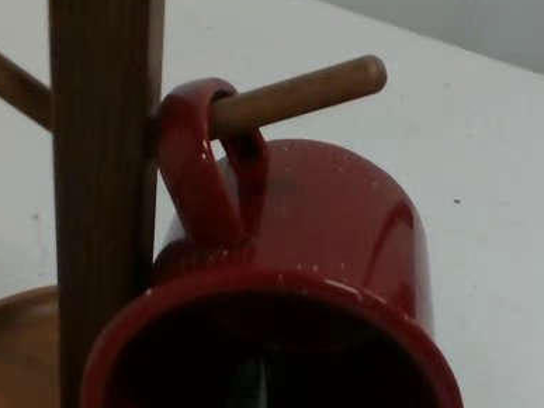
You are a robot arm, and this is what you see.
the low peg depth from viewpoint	20.7 centimeters.
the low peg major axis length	4.5 centimeters.
